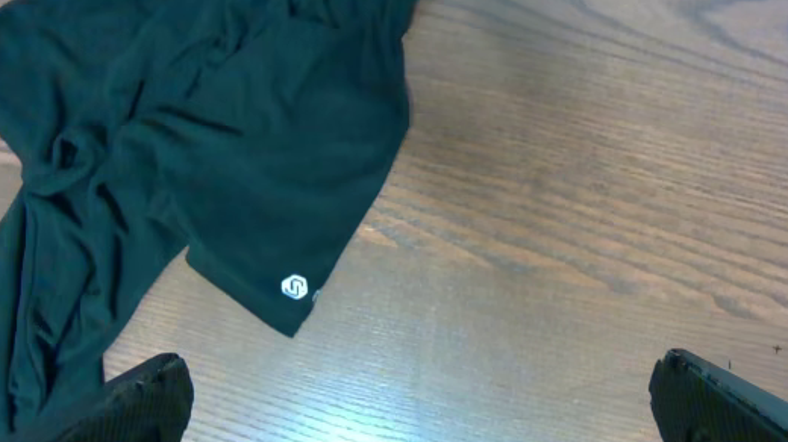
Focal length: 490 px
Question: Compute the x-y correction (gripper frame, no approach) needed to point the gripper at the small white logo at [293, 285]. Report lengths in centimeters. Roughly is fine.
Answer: left: 9 / down: 14

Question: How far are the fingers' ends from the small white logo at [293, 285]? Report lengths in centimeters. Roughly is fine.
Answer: 28

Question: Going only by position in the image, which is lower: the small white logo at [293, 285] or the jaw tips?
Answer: the jaw tips

